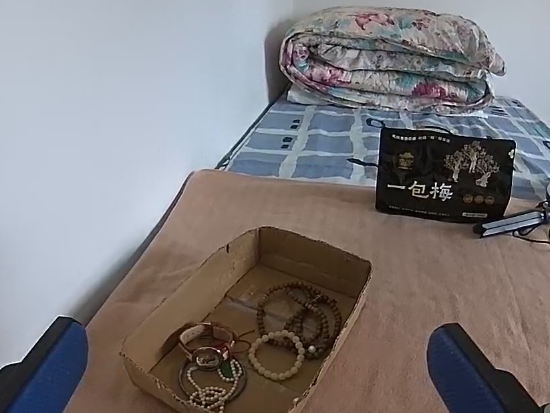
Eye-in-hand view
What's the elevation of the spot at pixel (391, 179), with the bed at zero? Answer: 2.4 inches.
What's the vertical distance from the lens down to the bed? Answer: 14.2 inches.
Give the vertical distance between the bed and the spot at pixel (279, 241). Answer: 1.9 inches.
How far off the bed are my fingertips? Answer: 10.4 inches.
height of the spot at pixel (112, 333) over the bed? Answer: 0.0 inches.
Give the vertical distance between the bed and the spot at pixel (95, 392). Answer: 0.0 inches.
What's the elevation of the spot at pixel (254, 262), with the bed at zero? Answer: 0.6 inches.
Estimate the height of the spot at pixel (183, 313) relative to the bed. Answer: 1.4 inches.
